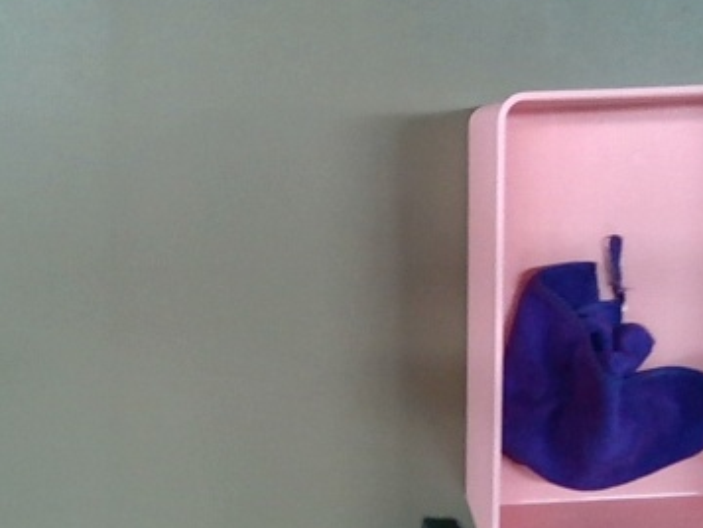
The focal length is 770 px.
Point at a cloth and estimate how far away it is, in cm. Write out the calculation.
Pixel: (595, 402)
Opposite edges: (544, 268), (635, 478)
Size in pixels = √((635 − 544)² + (478 − 268)²) = 229 px
Physical size ≈ 16.9 cm
Distance = focal length × physical size / size in pixels = 770 × 16.9 / 229 = 56.8 cm
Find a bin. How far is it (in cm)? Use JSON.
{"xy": [485, 373], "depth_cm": 50.3}
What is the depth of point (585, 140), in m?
0.530
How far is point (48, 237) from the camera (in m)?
0.547
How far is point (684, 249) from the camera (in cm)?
54.6
